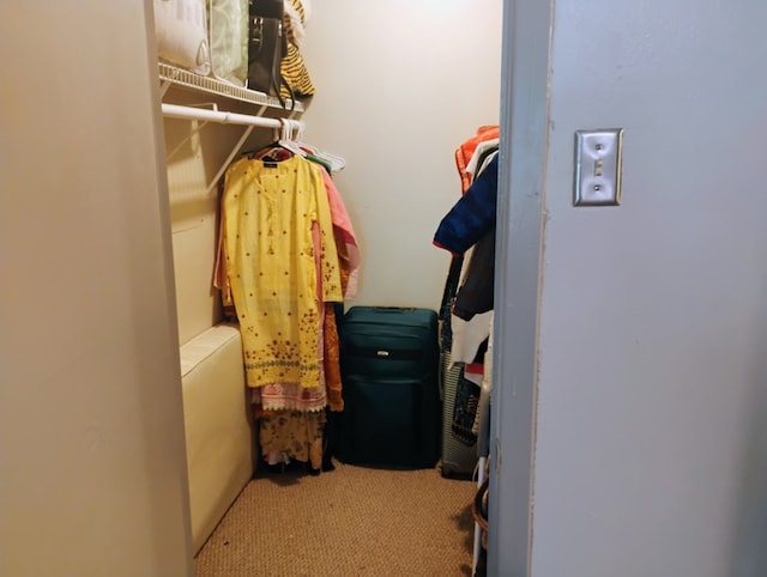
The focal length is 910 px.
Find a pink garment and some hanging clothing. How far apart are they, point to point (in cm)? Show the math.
Pink garment: at (344, 231), depth ≈ 425.1 cm
Hanging clothing: at (279, 266), depth ≈ 408.2 cm
Difference across the image ≈ 33.0 cm
Depth difference = 425.1 - 408.2 = 16.9 cm
Distance = sqrt(difference across the image^2 + depth difference^2) = sqrt(33.0^2 + 16.9^2) = 37.1 cm
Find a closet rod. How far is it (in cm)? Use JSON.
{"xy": [227, 117], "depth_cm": 356.0}
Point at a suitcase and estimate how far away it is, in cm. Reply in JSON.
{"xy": [390, 387], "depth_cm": 435.0}
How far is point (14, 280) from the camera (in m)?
2.120
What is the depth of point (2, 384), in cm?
210.2
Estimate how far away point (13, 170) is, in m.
2.112
